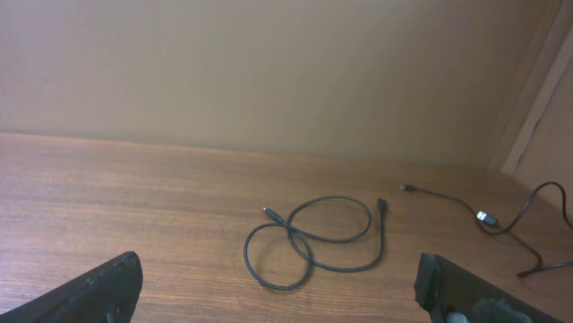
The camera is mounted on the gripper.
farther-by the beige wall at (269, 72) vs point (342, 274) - 23.9 centimeters
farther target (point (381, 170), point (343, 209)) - point (381, 170)
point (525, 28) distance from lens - 54.4 centimeters
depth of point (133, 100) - 60.1 centimeters
